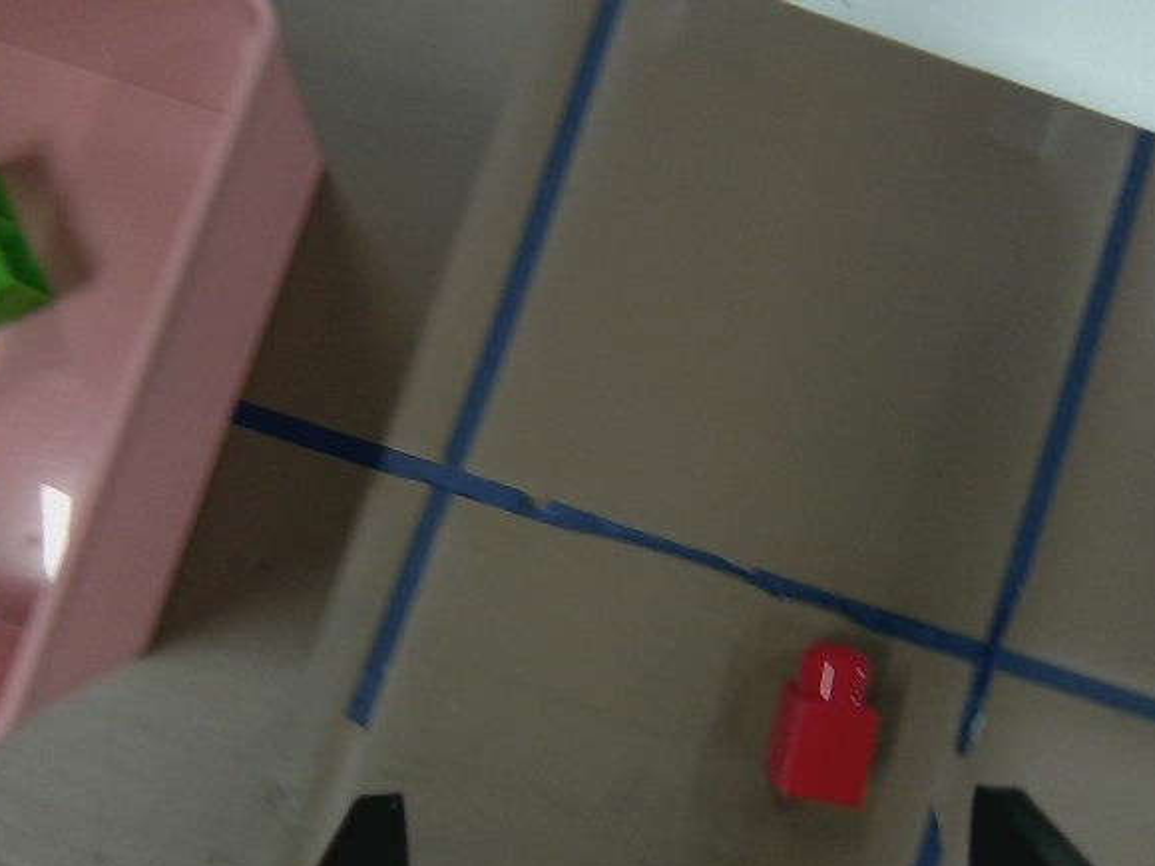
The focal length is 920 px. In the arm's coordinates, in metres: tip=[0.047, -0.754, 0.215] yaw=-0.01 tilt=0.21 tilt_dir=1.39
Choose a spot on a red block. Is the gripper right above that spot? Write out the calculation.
Red block: at (825, 725)
Spot straight below the gripper: (630, 684)
Error right in the picture ≈ 0.073 m
Error up in the picture ≈ -0.015 m
Picture right, in the arm's axes = (cos(yaw), sin(yaw)) = (cos(-0.01), sin(-0.01)) = (1.000, -0.010)
Picture up, in the arm's axes = (-sin(yaw), cos(yaw)) = (0.010, 1.000)
Move = error right × picture right + error up × picture up = 0.073 × (1.000, -0.010) + (-0.015) × (0.010, 1.000) = (0.073, -0.016) m
New position = tip + move = (0.047, -0.754) + (0.073, -0.016) = (0.120, -0.770) m
Length of the move = √(0.073² + (-0.016)²) = 0.075 m
Lined up (within 0.02 m)? 0.075 ≥ 0.02, so no
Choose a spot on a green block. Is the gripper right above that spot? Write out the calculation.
Green block: at (10, 287)
Spot straight below the gripper: (630, 684)
Error right in the picture ≈ -0.231 m
Error up in the picture ≈ 0.153 m
Picture right, in the arm's axes = (cos(yaw), sin(yaw)) = (cos(-0.01), sin(-0.01)) = (1.000, -0.010)
Picture up, in the arm's axes = (-sin(yaw), cos(yaw)) = (0.010, 1.000)
Move = error right × picture right + error up × picture up = -0.231 × (1.000, -0.010) + 0.153 × (0.010, 1.000) = (-0.229, 0.155) m
New position = tip + move = (0.047, -0.754) + (-0.229, 0.155) = (-0.182, -0.599) m
Length of the move = √((-0.229)² + 0.155²) = 0.277 m
Lined up (within 0.02 m)? 0.277 ≥ 0.02, so no
